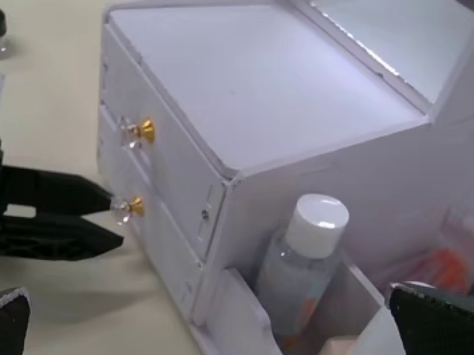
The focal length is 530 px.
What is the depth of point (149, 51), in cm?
28.4
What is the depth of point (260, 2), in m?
0.34
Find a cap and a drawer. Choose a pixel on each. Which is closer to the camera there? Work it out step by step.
Cap: at (319, 220), depth ≈ 22.6 cm
Drawer: at (185, 180), depth ≈ 26.5 cm
Comparison: 22.6 < 26.5
Closer to the camera: cap
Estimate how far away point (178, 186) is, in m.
0.27
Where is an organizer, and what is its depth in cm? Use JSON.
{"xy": [253, 95], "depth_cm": 27.0}
